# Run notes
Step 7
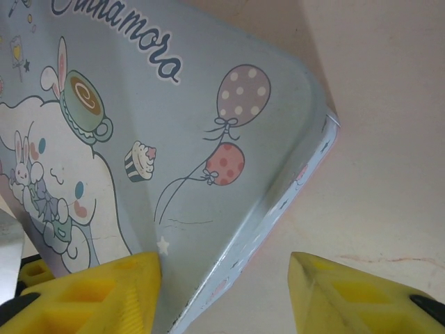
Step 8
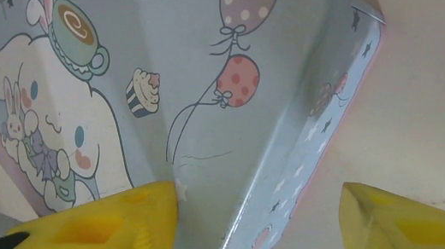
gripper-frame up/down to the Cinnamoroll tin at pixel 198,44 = 4.2 cm up.
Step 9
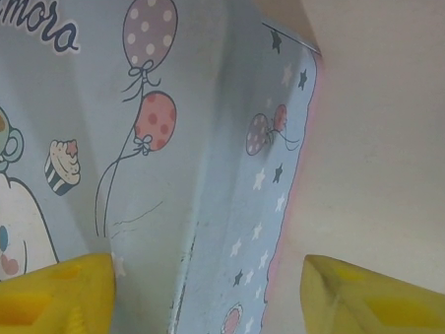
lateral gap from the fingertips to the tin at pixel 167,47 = 0.9 cm left.
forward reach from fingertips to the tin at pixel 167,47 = 1.0 cm.
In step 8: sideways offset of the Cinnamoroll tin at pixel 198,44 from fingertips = 1.6 cm left.
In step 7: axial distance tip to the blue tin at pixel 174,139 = 0.8 cm.
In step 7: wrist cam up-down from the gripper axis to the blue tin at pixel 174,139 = 4.3 cm up.
